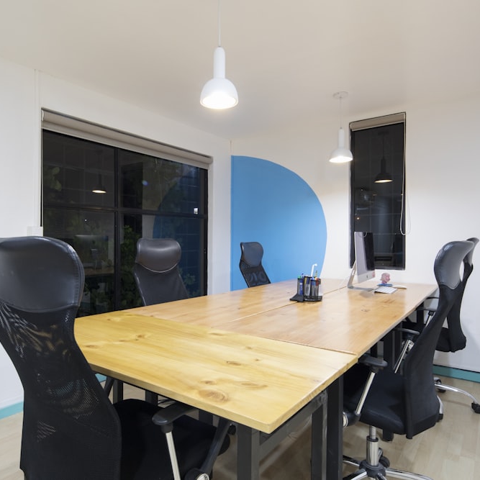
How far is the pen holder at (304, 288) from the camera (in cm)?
249.4
